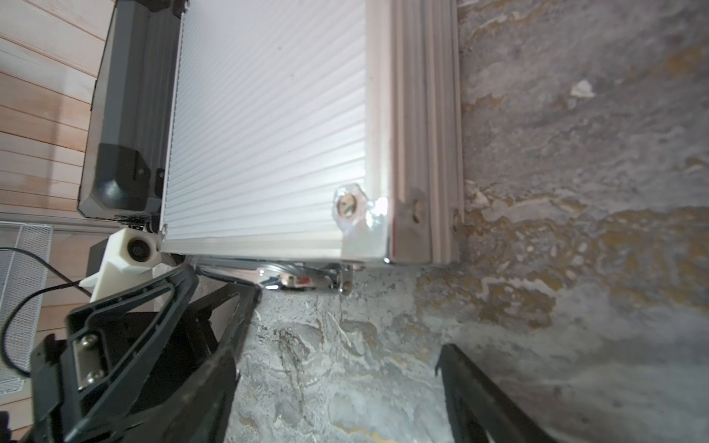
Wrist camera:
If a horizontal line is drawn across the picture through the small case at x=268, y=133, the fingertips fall below it.
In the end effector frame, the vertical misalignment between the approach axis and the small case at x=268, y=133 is 71 millimetres up.
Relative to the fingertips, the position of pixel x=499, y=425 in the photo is lower.
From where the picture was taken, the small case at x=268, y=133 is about 103 millimetres away.
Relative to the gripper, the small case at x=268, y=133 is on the left.
